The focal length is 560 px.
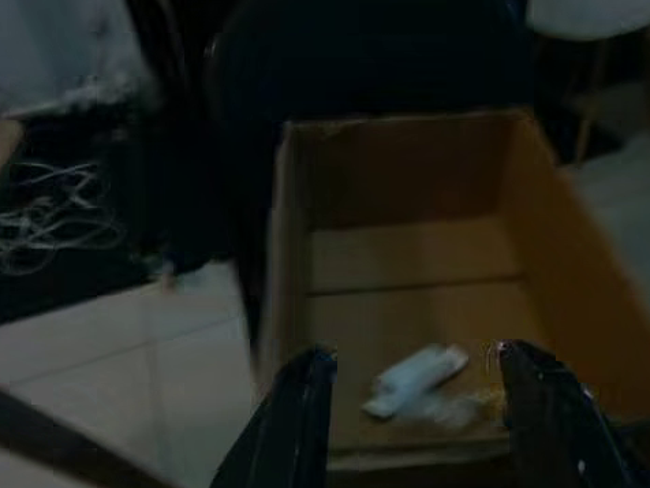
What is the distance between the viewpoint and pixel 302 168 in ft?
2.40

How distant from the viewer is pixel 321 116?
72.2 cm

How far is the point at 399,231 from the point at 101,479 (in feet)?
1.58

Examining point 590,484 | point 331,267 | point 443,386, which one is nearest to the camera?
point 590,484

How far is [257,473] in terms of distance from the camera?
0.07m

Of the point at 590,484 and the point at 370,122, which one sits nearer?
the point at 590,484

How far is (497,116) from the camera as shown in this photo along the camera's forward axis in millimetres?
714

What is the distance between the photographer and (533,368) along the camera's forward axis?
0.09m

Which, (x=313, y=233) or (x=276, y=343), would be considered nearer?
(x=276, y=343)

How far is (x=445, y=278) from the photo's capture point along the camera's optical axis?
2.378ft

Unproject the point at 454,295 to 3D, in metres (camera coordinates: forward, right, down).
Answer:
(0.701, 0.164, 0.066)

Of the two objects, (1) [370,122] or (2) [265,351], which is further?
(1) [370,122]

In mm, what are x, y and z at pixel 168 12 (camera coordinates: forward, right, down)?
(858, -227, -338)

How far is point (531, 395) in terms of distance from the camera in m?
0.09

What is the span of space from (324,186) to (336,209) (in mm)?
42

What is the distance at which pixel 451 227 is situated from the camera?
2.628 feet

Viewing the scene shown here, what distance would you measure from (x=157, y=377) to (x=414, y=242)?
2.150 feet

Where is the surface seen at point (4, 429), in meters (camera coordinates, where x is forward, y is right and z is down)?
(0.514, -0.285, 0.166)

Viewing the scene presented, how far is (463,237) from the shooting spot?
783 millimetres

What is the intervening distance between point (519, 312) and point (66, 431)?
0.52 metres

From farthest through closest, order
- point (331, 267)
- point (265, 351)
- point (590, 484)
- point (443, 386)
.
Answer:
point (331, 267)
point (443, 386)
point (265, 351)
point (590, 484)

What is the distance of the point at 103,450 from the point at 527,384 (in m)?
0.65

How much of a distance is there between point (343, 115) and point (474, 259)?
0.841 feet
